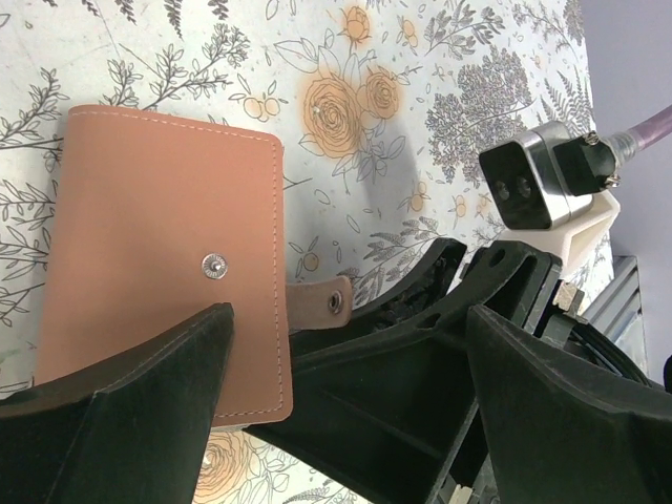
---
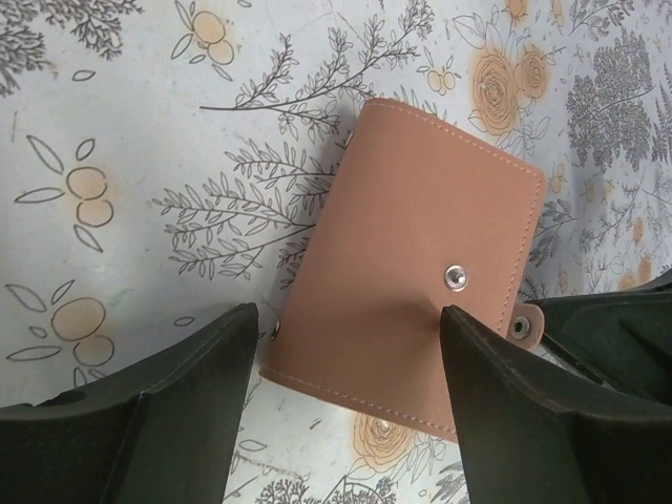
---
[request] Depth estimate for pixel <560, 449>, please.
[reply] In camera coordinates, pixel <560, 449> has a depth of 6.4 cm.
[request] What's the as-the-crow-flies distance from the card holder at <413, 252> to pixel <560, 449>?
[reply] The distance separating the card holder at <413, 252> and pixel <560, 449> is roughly 9.3 cm.
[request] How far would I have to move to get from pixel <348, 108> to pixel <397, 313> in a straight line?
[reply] The actual distance between pixel <348, 108> and pixel <397, 313> is close to 8.2 cm.
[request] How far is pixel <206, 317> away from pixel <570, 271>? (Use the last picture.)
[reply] Measured point to point, pixel <206, 317> and pixel <570, 271> are 24.3 cm apart.
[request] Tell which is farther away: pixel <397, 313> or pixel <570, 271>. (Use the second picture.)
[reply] Measured from the camera, the farther of pixel <397, 313> and pixel <570, 271> is pixel <570, 271>.
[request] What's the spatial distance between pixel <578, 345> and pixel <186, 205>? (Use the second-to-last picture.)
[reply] In the real scene, pixel <578, 345> and pixel <186, 205> are separated by 14.6 cm, point to point.
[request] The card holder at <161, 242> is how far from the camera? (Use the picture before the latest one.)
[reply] Looking through the camera, the card holder at <161, 242> is about 14.8 cm away.
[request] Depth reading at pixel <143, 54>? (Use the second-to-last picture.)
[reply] From where the picture was taken, pixel <143, 54> is about 17.6 cm away.
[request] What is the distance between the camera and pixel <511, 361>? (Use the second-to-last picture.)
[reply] The estimated depth of pixel <511, 361> from the camera is 10.4 cm.
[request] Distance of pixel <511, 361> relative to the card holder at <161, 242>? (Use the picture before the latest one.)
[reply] The real-world distance between the card holder at <161, 242> and pixel <511, 361> is approximately 11.1 cm.
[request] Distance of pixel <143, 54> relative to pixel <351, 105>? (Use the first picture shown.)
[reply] Between pixel <351, 105> and pixel <143, 54>, the distance is 10.7 cm.
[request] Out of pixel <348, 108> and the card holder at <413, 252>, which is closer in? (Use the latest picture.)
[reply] When pixel <348, 108> and the card holder at <413, 252> are compared by distance to the camera, the closer is the card holder at <413, 252>.
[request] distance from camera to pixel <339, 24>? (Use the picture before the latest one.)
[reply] Measured from the camera, pixel <339, 24> is 24.0 cm away.
